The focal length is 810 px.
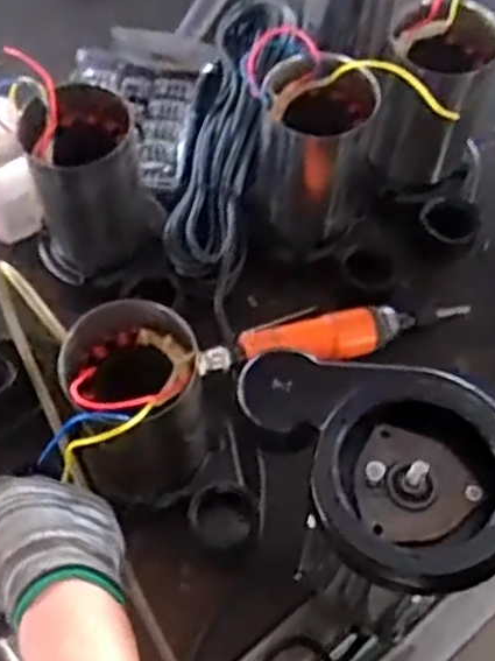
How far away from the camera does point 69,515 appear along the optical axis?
455 millimetres

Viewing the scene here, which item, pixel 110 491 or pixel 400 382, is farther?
pixel 110 491

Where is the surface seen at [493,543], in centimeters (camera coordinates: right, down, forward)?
(12.4, 10.9, 41.4)

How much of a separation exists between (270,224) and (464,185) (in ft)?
0.62

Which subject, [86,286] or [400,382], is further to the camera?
[86,286]

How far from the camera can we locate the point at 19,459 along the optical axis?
65.2 centimetres

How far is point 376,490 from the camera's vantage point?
0.45 m

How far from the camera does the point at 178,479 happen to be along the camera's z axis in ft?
2.03

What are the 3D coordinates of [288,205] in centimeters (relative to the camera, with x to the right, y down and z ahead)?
(3.6, -11.1, 74.0)

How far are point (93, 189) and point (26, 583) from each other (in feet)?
1.13

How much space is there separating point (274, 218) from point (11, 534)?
411mm

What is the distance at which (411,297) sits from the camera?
734 mm

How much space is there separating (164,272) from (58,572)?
363 millimetres

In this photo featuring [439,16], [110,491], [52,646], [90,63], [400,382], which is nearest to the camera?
[52,646]

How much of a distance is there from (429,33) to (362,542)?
1.572ft

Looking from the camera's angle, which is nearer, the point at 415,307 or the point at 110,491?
the point at 110,491

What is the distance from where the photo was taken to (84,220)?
2.189 ft

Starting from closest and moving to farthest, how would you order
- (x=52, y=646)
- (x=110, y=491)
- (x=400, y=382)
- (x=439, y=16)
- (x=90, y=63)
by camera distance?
(x=52, y=646), (x=400, y=382), (x=110, y=491), (x=439, y=16), (x=90, y=63)

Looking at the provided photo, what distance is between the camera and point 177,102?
33.46 inches

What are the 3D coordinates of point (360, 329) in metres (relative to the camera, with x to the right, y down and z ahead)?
(0.097, 0.000, 0.707)

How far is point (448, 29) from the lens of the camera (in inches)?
27.97

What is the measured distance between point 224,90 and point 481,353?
1.187 ft

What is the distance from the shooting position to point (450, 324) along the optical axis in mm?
730
